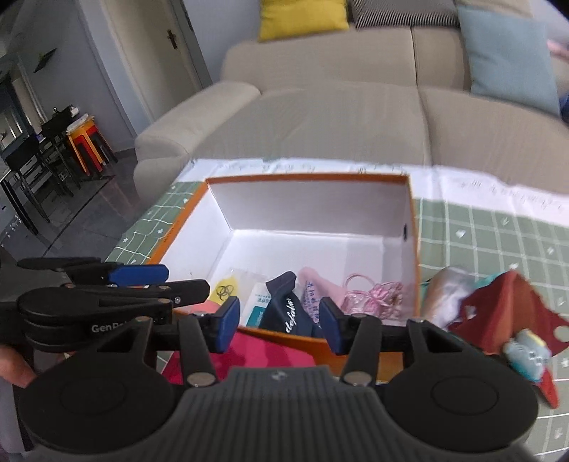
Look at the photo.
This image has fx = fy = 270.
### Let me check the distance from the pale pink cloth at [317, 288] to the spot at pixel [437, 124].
0.587 metres

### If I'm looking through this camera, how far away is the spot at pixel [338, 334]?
0.103 metres

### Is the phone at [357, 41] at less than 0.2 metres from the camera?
no phone in this image

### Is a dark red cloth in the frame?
yes

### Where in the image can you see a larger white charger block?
no larger white charger block visible

